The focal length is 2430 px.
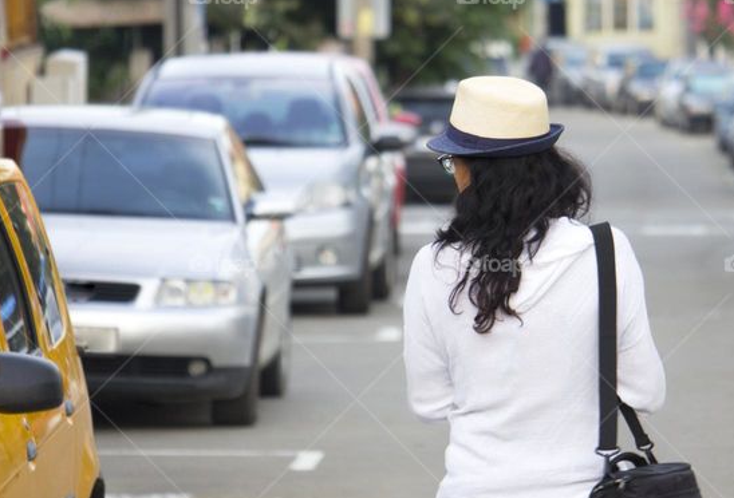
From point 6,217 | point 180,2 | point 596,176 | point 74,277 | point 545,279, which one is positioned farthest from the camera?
point 596,176

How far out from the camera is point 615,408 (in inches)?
184

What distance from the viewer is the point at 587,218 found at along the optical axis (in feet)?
17.4

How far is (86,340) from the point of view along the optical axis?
42.1ft

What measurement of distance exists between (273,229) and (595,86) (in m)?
61.0

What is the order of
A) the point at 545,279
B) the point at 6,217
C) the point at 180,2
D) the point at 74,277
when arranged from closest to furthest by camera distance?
the point at 545,279, the point at 6,217, the point at 74,277, the point at 180,2

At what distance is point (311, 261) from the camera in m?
18.5

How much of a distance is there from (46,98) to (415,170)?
5.78 m

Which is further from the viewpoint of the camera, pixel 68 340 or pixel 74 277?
pixel 74 277

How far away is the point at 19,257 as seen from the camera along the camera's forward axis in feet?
22.9

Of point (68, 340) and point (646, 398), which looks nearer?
point (646, 398)

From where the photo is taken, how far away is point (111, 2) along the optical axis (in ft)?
125

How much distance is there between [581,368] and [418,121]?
28.7m

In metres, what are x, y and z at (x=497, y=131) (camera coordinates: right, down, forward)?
(0.26, -0.23, 4.75)

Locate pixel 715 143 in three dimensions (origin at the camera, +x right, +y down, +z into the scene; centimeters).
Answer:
(761, -230, 5280)

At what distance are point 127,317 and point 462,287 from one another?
27.3ft

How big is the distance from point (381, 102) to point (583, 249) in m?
17.8

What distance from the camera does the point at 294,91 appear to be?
1955 centimetres

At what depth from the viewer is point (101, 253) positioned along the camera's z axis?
13117 millimetres

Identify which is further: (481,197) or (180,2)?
(180,2)

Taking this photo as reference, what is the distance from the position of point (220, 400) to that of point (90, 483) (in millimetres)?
6204

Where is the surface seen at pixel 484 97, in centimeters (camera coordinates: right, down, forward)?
(23, -30, 478)

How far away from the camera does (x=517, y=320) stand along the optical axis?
464cm
